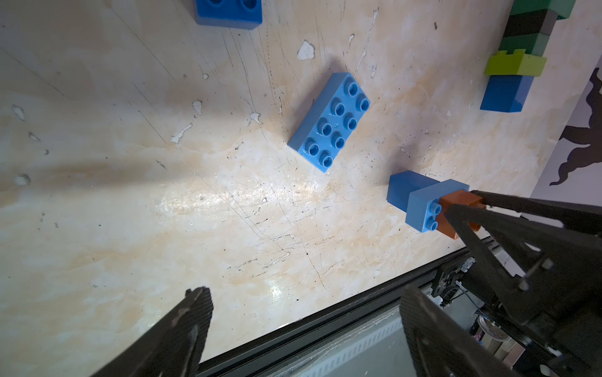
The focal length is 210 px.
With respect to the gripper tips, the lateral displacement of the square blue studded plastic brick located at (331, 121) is 0.020 m to the right.
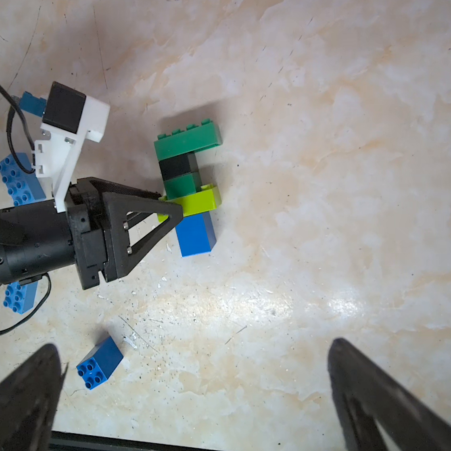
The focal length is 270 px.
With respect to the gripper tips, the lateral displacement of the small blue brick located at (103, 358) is 0.112 m to the left.
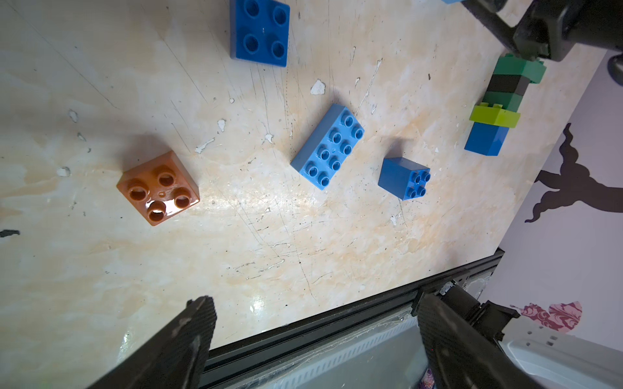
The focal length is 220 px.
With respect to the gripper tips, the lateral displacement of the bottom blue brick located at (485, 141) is 0.237 m to the right.
